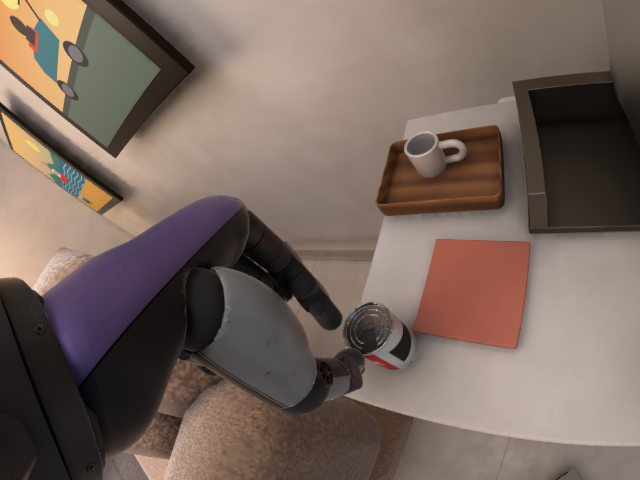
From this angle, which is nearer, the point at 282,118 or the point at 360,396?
the point at 360,396

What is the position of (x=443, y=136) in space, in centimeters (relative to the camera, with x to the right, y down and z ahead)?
(18.7, -15.7, 41.9)

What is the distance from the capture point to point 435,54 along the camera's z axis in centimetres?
57.6

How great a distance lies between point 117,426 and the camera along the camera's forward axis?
0.07 metres

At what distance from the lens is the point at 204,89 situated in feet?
2.99

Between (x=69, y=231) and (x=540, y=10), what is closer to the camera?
(x=540, y=10)

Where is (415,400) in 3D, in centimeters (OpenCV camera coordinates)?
(10.1, 17.1, 28.3)

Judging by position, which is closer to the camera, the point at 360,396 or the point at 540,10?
the point at 360,396

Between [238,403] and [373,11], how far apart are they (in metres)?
0.79

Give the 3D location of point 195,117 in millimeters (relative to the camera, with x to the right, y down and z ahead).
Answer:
(-491, -483, 1068)

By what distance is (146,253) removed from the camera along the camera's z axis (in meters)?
0.11

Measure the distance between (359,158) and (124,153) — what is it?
1.45 m

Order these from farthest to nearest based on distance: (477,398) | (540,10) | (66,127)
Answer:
(66,127), (540,10), (477,398)

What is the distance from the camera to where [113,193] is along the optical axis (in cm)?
193.1

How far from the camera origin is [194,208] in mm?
160

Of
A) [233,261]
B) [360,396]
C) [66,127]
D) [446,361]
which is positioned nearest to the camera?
[233,261]

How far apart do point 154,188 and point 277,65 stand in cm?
154.7

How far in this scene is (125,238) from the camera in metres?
3.71

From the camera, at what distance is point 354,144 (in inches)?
37.77

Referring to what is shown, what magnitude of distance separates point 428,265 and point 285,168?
954 millimetres

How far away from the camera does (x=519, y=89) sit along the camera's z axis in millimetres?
306

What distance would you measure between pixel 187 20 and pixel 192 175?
975mm

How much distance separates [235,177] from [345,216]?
22.03 inches
